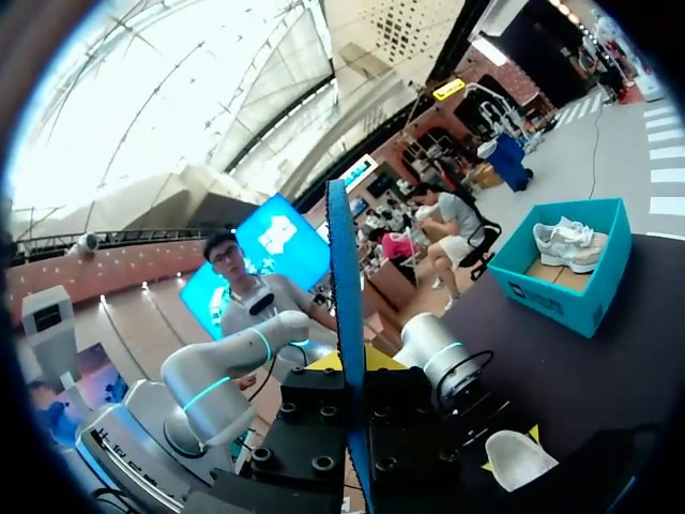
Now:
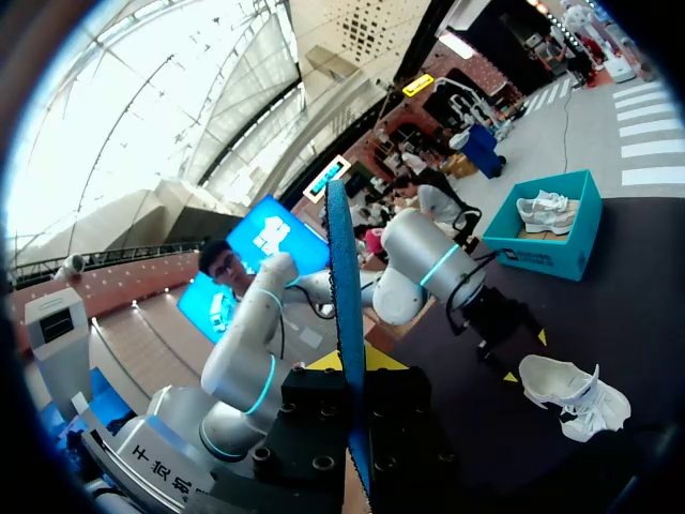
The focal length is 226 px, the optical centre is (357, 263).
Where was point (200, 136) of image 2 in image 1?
[230, 124]
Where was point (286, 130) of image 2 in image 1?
[317, 124]
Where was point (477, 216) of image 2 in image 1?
[497, 233]
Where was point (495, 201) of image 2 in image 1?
[516, 218]
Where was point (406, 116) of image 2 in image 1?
[436, 120]
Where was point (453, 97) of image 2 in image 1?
[483, 104]
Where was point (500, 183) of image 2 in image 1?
[525, 198]
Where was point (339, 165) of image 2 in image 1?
[366, 164]
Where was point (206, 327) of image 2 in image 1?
[204, 318]
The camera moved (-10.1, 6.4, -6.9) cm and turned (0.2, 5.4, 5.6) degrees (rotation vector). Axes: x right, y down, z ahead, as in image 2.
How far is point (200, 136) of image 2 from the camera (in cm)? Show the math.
Same point in image 1: (230, 124)
Lens distortion: too large to triangulate
Depth by eye ≈ 343.2 cm
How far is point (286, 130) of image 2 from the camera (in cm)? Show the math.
Same point in image 1: (317, 124)
Lens distortion: too large to triangulate
Depth by eye ≈ 528.5 cm
